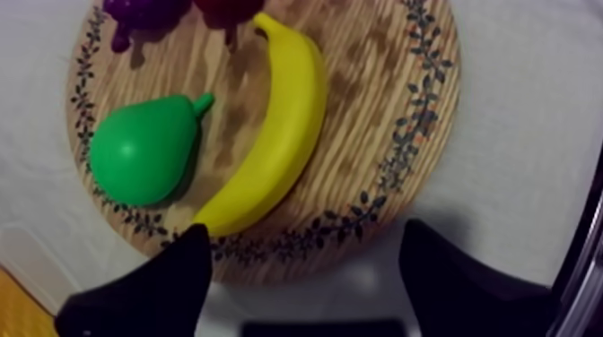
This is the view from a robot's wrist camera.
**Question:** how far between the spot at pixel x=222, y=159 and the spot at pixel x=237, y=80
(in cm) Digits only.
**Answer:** 6.3

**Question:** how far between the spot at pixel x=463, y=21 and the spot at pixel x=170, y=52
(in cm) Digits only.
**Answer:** 23.9

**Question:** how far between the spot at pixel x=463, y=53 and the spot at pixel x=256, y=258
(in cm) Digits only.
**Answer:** 21.3

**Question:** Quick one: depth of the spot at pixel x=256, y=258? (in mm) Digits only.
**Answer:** 238

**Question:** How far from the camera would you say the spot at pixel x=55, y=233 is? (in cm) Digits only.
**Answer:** 28.4

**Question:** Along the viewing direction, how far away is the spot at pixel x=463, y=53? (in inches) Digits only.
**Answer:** 8.9

